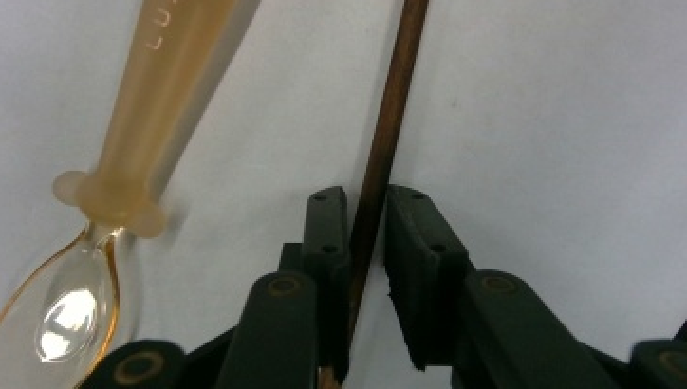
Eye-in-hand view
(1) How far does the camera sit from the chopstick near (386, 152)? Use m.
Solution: Roughly 0.107 meters.
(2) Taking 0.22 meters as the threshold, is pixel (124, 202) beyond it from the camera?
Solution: No
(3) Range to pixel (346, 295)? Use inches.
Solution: Around 2.8 inches.
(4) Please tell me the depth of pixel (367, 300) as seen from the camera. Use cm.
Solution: The depth is 11.3 centimeters.
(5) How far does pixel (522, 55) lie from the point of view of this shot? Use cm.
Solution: It's about 10.5 centimeters away.
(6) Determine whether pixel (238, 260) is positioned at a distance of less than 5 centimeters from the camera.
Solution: No
